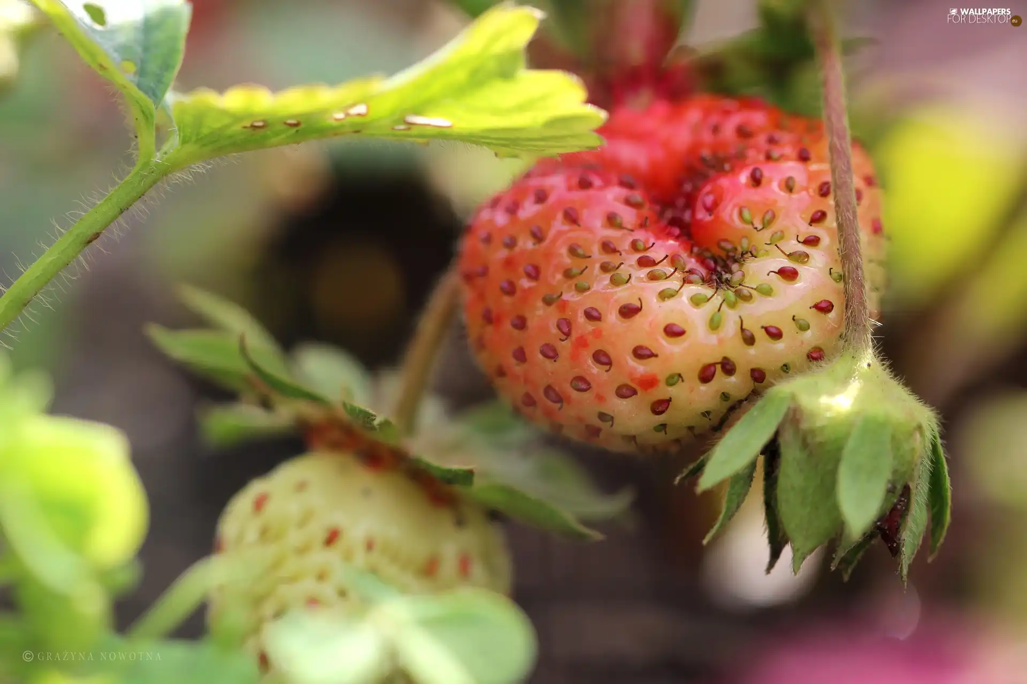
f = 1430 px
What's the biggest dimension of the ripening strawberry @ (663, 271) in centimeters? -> I'd say 3.0 cm.
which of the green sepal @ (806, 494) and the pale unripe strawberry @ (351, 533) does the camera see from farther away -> The pale unripe strawberry is the farther one.
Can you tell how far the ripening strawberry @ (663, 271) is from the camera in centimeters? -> Looks like 9.4 cm.
